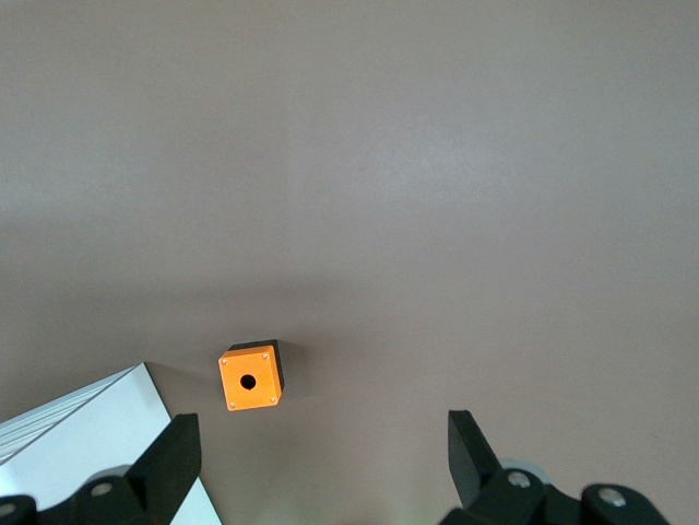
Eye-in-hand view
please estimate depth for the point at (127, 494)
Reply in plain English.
Measured from the camera, the point at (127, 494) is 10 cm away.
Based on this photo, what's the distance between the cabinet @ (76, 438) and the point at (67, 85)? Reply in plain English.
From the cabinet @ (76, 438) to the point at (67, 85) it is 48 cm.
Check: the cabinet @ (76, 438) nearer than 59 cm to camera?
yes
